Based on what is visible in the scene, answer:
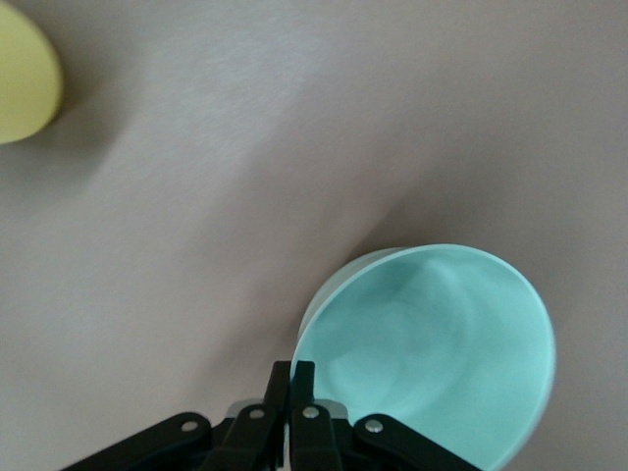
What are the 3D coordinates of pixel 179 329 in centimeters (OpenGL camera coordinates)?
(-7.4, -4.8, -20.3)

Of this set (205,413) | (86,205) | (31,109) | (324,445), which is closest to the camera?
(324,445)

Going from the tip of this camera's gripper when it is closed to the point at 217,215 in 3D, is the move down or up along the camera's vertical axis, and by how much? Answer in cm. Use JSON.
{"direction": "up", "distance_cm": 7.4}

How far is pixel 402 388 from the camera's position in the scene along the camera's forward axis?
0.696 ft

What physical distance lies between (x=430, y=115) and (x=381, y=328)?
0.112 m

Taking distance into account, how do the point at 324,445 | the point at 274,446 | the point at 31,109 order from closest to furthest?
the point at 324,445
the point at 274,446
the point at 31,109

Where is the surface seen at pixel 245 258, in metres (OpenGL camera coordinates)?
(-0.036, -0.010, -0.193)

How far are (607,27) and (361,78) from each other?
112 mm

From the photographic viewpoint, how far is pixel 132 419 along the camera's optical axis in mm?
217

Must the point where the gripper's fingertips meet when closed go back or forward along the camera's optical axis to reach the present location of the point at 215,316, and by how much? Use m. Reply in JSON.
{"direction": "forward", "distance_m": 0.037}

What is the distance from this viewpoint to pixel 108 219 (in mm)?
185

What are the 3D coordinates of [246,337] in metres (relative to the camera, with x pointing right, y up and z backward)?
(-0.038, -0.053, -0.205)

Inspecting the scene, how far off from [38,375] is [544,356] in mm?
255

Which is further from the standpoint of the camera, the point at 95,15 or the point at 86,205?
the point at 86,205

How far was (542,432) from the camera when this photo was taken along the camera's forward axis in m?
0.232

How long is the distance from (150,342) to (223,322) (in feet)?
0.136

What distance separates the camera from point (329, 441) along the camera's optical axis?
0.329 feet

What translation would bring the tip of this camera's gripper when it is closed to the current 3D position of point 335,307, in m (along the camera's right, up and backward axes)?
(0.020, 0.026, -0.037)

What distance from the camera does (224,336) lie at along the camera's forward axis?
0.205 meters

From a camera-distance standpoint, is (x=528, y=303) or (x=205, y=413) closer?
(x=528, y=303)

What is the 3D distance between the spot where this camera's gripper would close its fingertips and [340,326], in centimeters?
4.8

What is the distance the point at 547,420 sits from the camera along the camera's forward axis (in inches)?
9.05

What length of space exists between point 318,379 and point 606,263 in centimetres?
16.6

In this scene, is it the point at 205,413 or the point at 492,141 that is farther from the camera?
the point at 205,413

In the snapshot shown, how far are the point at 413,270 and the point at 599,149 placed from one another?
0.352 feet

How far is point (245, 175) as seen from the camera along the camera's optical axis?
0.182 metres

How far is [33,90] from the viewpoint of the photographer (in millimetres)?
159
